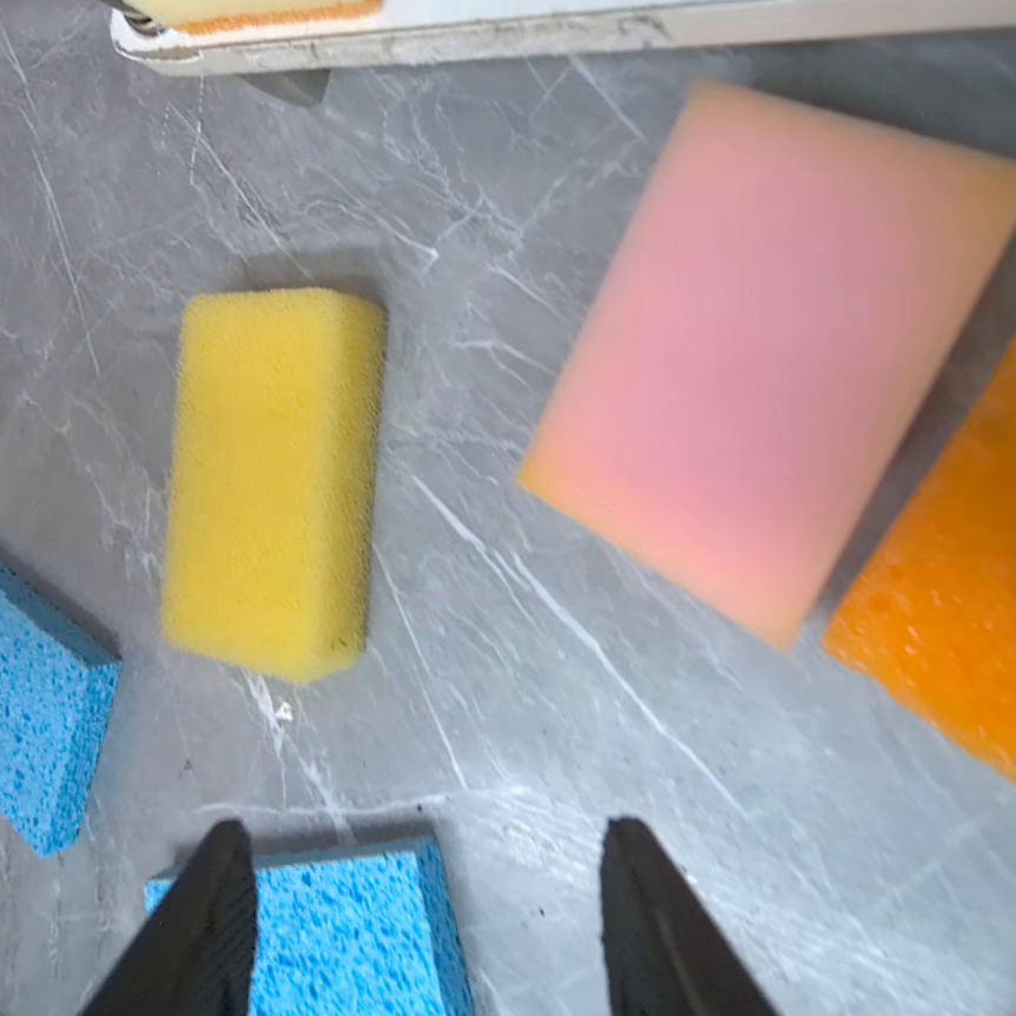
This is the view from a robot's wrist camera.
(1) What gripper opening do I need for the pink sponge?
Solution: ~0.069 m.
